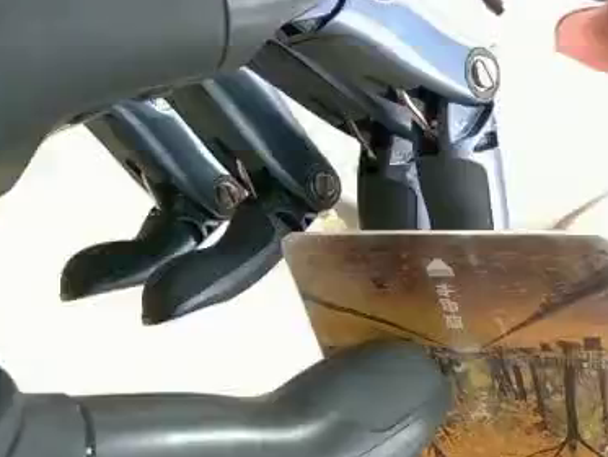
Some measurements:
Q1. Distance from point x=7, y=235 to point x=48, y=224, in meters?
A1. 0.029 m.

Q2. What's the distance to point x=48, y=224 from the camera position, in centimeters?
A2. 43.6 cm.

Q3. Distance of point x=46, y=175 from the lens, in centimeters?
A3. 45.5 cm.

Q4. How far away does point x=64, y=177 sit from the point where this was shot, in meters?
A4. 0.468 m.

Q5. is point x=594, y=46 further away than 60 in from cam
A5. Nope.

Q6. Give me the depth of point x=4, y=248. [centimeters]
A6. 40.4 cm.

